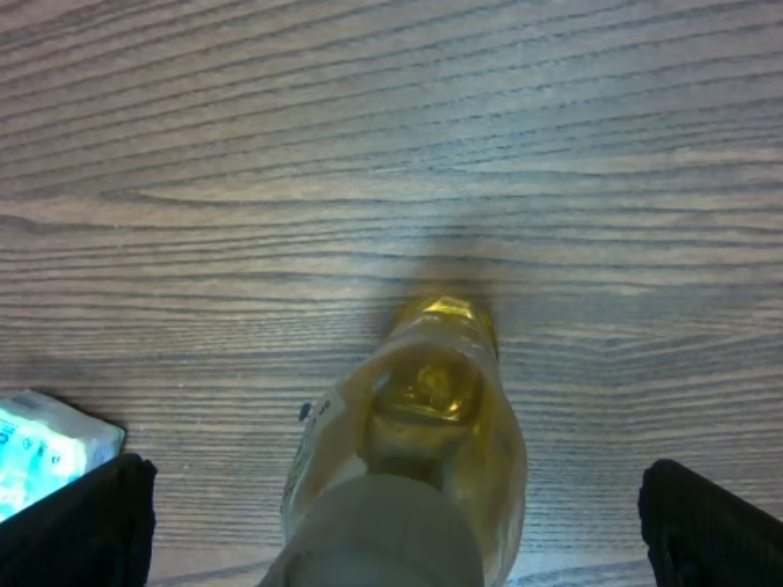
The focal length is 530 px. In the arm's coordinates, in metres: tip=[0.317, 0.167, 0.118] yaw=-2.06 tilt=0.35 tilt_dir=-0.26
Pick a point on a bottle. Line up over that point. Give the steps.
Bottle: at (405, 489)
Where the gripper would land: (437, 349)
Offset right in the image: about 0.002 m
Offset up in the image: about 0.008 m (measured parallel to the ground, though from here the point appears below the landing spot)
Image right, in the arm's axes = (cos(yaw), sin(yaw)) = (cos(-2.06), sin(-2.06)) = (-0.470, -0.883)
Image up, in the arm's axes = (-sin(yaw), cos(yaw)) = (0.883, -0.470)
Move = offset right * image right + offset up * image up = 0.002 * (-0.470, -0.883) + 0.008 * (0.883, -0.470) = (0.006, -0.006) m
New position = tip + move = (0.317, 0.167) + (0.006, -0.006) = (0.323, 0.161) m
Distance to move = sqrt(0.006^2 + (-0.006)^2) = 0.008 m
Lined up before moving (within 0.02 m)? 0.008 < 0.02, so yes
